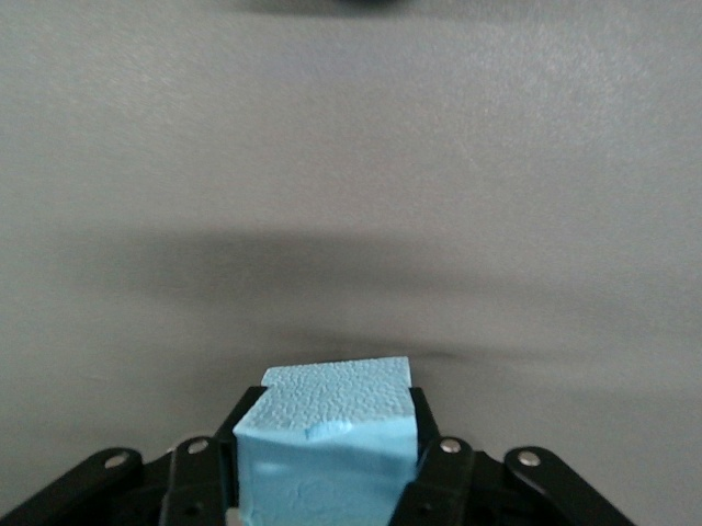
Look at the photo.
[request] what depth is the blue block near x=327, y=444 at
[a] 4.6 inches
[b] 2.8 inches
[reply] a
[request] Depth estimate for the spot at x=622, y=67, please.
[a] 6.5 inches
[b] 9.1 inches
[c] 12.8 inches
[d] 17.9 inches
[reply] a
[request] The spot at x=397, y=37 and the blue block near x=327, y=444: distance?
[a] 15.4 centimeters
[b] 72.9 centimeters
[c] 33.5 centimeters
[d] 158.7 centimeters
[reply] a
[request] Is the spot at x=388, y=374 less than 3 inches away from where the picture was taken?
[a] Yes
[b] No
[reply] b
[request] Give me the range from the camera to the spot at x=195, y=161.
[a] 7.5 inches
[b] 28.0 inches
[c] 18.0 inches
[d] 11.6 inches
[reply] a
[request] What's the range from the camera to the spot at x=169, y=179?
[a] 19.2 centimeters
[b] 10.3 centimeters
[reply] a
